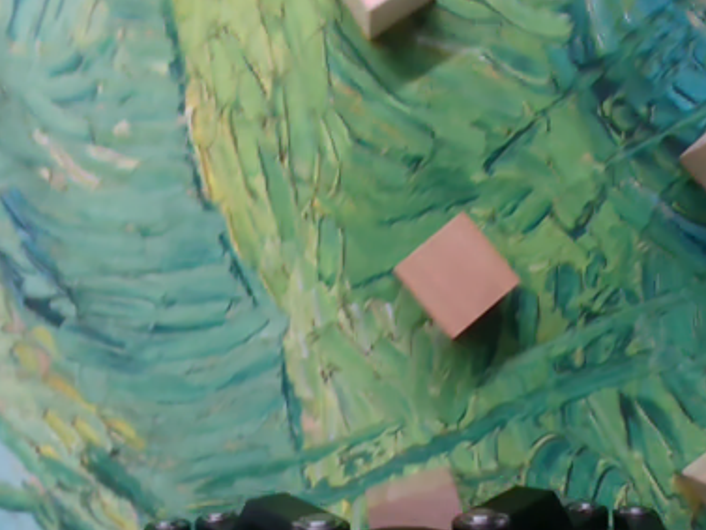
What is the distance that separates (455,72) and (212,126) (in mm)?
90

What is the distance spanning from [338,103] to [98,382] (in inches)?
5.08

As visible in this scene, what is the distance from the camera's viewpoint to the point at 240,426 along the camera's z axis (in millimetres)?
300

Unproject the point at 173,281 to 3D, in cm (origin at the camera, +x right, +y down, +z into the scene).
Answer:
(-6.3, 0.6, 30.3)

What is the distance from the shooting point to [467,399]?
29.9 centimetres

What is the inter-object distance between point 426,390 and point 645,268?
0.09 metres

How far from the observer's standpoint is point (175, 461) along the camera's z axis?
11.78 inches

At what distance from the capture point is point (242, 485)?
29.8 cm

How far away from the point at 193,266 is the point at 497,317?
10.9 centimetres

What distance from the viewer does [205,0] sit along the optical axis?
310mm

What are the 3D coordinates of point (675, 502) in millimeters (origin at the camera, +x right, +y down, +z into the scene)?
(115, 85, 296)

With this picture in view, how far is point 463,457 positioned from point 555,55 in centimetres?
15.0

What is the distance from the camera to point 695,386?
299mm

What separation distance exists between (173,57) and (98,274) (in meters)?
0.08

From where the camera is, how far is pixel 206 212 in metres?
0.30

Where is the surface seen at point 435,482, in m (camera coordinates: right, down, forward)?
(0.027, 0.072, 0.280)

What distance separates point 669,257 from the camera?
302mm

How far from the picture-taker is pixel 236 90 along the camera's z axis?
307 millimetres
